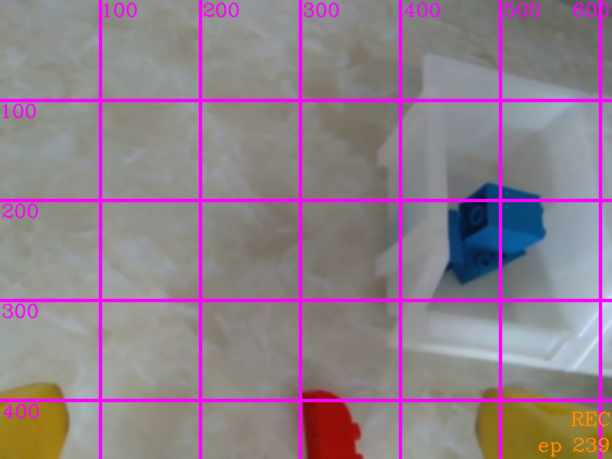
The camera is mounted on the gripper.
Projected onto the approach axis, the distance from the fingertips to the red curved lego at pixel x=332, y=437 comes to 0.09 metres.
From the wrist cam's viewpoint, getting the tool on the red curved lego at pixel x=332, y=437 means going down.
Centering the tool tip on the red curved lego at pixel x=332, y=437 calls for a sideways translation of 0.03 metres right.
